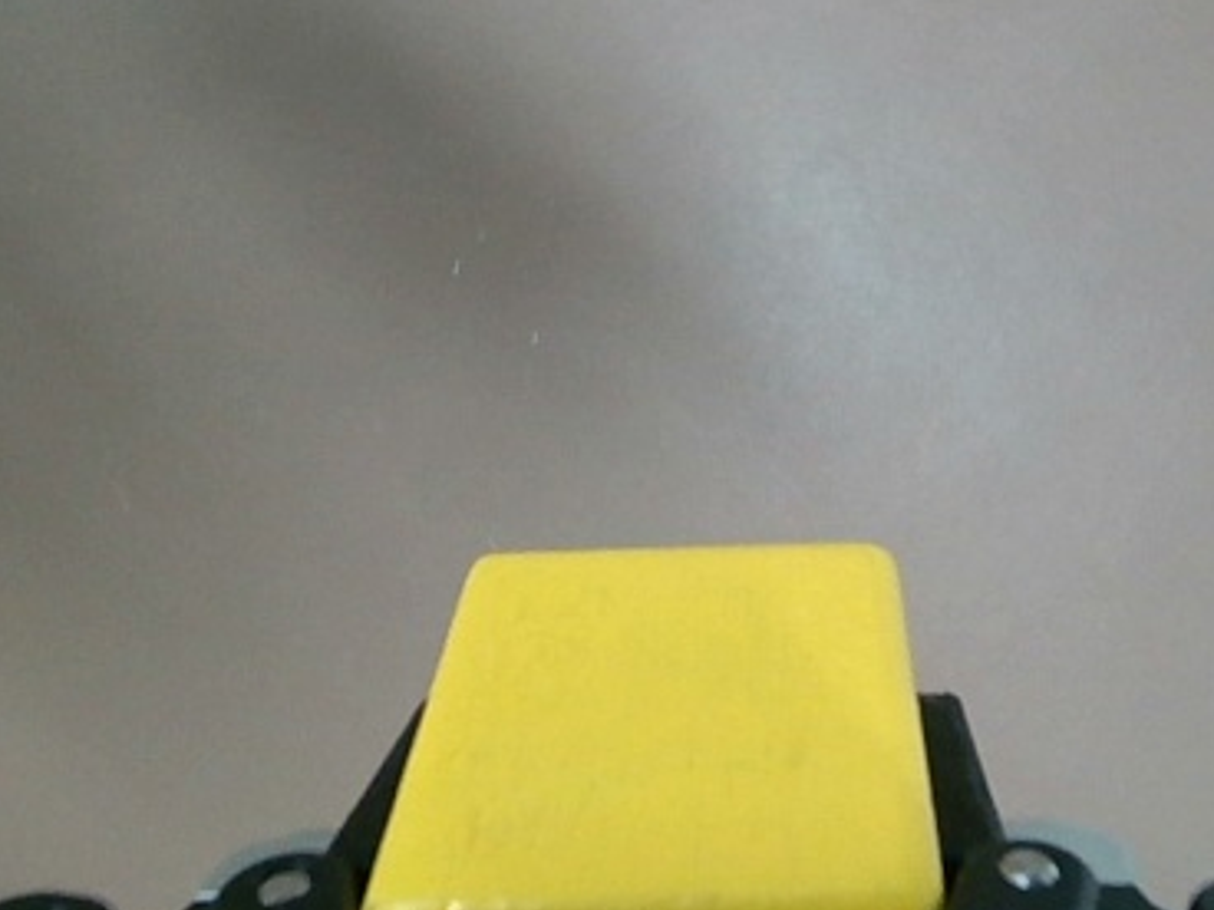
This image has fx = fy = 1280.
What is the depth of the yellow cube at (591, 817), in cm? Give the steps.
Real span ≈ 5.2 cm
Endpoints: (390, 817), (931, 817)
Apparent span = 931 - 390 = 541 px
Distance from the camera = focal length × real span / apparent span = 1280 × 5.2 / 541 = 12.3 cm
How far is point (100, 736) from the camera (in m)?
0.475
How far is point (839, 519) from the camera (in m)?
0.492
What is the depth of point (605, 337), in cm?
47.7
